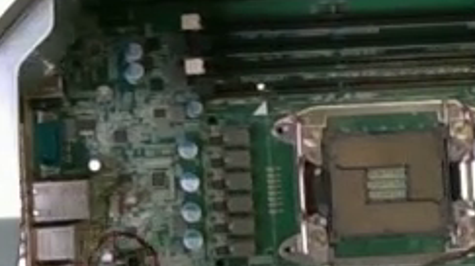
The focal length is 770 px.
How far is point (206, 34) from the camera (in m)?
0.352
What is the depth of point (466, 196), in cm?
35.2
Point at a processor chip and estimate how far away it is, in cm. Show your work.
Position in the image: (386, 177)
Opposite edges: (328, 187), (445, 182)
Apparent size = sqrt((445 - 328)**2 + (187 - 182)**2) = 117 px
True size ~ 5.5 cm
Distance = focal length * true size / apparent size = 770 * 5.5 / 117 = 36.2 cm
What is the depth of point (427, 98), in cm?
36.1
